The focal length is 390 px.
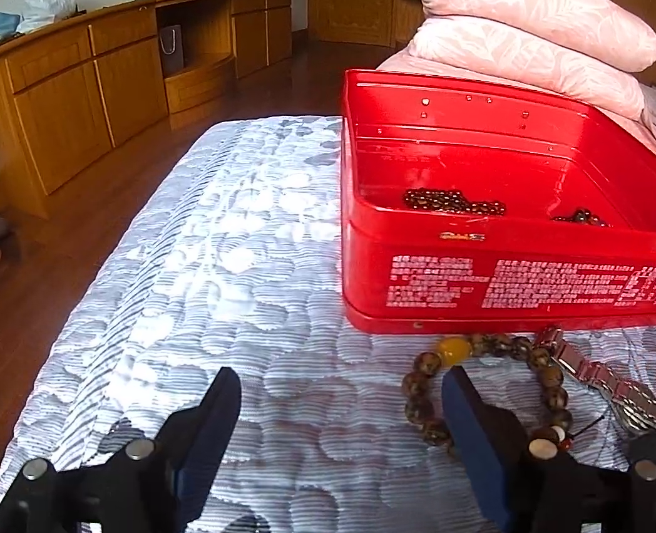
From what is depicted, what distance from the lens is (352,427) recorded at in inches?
5.53

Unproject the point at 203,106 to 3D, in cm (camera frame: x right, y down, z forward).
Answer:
(-64.0, -81.9, 178.6)

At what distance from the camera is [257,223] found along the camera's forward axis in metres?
0.24

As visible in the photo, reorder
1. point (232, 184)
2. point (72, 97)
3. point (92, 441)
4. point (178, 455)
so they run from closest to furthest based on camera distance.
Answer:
point (178, 455), point (92, 441), point (232, 184), point (72, 97)

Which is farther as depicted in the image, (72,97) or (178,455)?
(72,97)

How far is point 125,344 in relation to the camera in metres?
0.17

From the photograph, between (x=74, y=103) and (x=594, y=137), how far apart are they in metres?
1.53

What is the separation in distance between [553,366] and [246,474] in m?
0.14

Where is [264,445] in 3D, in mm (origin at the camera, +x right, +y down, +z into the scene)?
(-25, 67, 134)

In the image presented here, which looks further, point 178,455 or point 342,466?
point 342,466

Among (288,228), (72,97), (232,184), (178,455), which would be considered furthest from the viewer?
(72,97)

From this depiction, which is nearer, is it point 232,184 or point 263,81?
point 232,184

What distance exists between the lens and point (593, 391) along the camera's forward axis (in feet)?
0.48

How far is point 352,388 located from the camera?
0.507 ft

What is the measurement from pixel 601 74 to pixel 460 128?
28.72 inches

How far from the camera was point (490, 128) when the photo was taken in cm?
32.2

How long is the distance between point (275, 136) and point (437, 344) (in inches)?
10.17

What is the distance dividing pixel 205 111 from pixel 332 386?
1.95 meters

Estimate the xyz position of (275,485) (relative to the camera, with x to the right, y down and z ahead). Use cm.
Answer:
(-2.0, 7.9, 12.2)

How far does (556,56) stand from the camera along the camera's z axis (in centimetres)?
69.7

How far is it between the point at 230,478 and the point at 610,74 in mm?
1064

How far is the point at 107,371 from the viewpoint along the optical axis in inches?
6.10

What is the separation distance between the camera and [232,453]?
13.1cm
